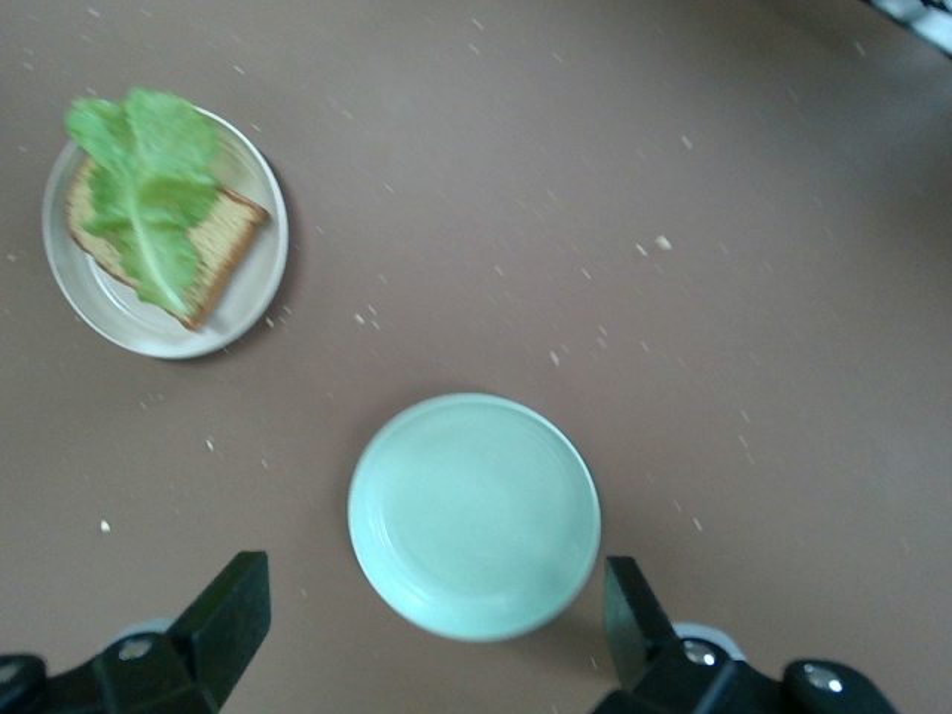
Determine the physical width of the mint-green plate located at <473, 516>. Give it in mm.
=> around 198 millimetres
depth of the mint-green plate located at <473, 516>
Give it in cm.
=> around 47.3 centimetres
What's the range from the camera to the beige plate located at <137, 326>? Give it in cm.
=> around 46.5 centimetres
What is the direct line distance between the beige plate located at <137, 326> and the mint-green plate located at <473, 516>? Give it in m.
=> around 0.315 metres
